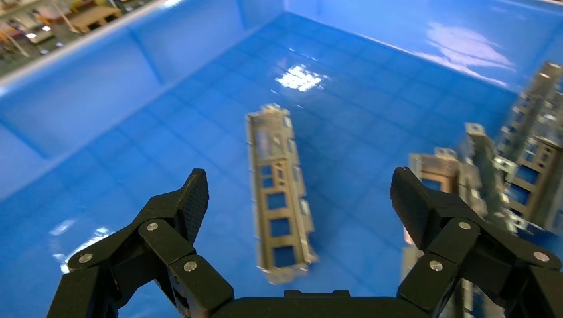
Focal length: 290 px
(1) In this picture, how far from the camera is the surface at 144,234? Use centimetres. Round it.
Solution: 10 cm, roughly.
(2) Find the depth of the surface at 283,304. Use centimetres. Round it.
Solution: The depth is 7 cm.
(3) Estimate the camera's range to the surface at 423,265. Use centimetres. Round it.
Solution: That's 9 cm.
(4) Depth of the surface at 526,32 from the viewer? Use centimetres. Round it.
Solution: Estimated at 23 cm.
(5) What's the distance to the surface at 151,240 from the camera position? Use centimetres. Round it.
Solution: The camera is 10 cm from the surface at 151,240.
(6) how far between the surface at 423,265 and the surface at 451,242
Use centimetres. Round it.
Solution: Around 2 cm, point to point.
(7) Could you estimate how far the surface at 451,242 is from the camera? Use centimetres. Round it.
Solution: 10 cm from the camera.
